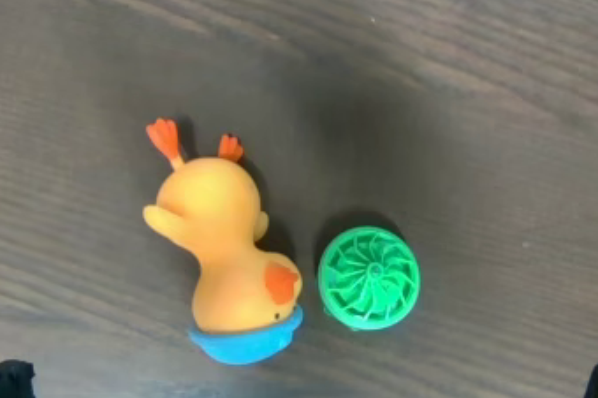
If the image were rotated 180 degrees, which side would the orange rubber duck at (204,215) be on, left or right?
(a) right (b) left
(a)
If I exchange the positions of the green ball at (370,277) and the orange rubber duck at (204,215), which way does the green ball at (370,277) travel in this photo, left or right?
(a) right (b) left
(b)
If detections are sorted by top-left-origin y in ascending order, which comes first, the orange rubber duck at (204,215) or the green ball at (370,277)?
(a) the green ball (b) the orange rubber duck
(b)
